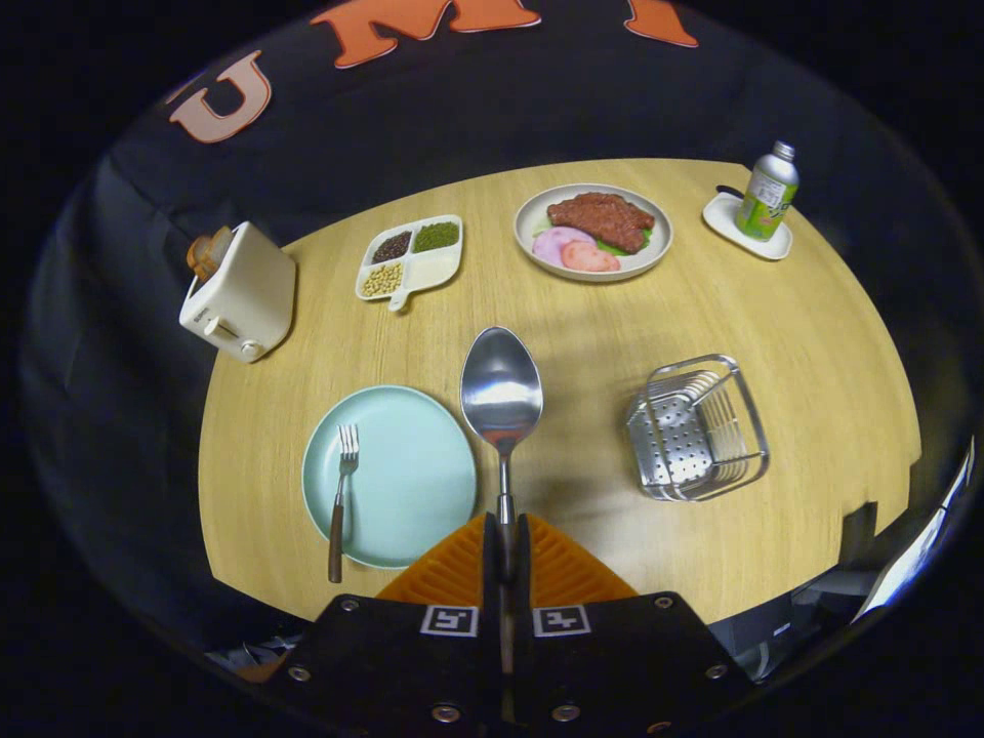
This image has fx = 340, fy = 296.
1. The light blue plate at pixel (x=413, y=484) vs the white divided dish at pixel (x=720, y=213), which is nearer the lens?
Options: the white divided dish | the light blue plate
the light blue plate
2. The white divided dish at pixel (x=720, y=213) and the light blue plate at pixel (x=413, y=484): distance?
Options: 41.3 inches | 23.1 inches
23.1 inches
